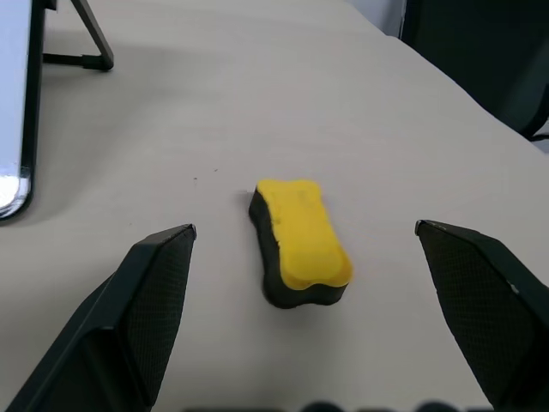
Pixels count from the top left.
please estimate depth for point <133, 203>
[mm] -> 166 mm.
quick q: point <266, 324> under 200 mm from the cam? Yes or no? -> Yes.
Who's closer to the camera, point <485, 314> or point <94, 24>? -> Point <485, 314>.
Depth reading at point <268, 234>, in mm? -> 146 mm.
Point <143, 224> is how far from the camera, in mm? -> 159 mm.
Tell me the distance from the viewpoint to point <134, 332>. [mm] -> 62 mm.
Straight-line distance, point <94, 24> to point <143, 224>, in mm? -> 141 mm.
